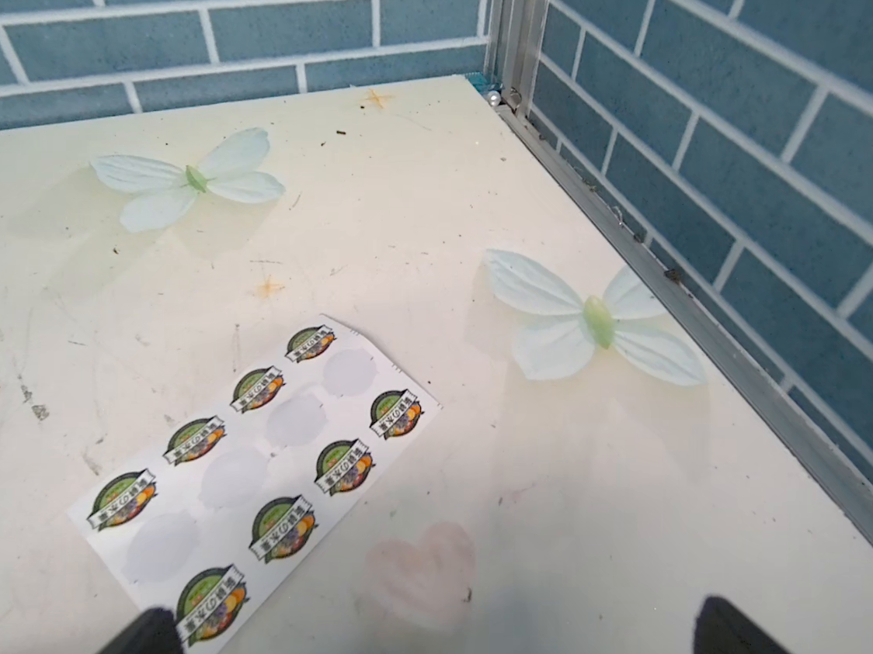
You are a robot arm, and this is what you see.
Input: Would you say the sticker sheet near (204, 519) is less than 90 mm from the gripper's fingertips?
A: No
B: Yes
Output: A: No
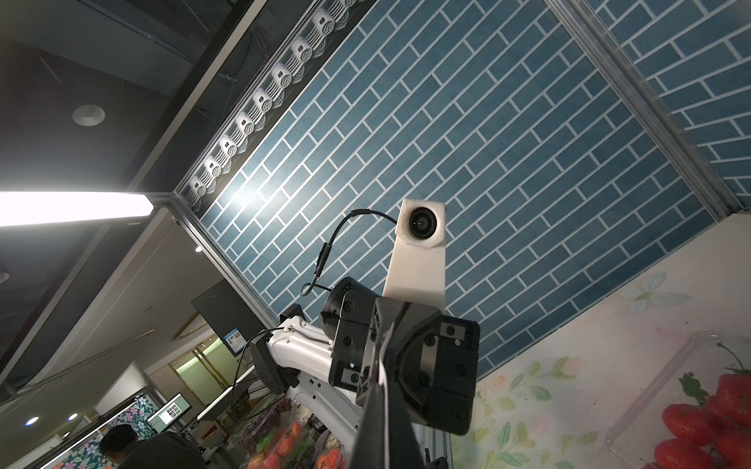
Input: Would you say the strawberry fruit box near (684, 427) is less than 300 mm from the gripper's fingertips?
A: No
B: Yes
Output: A: No
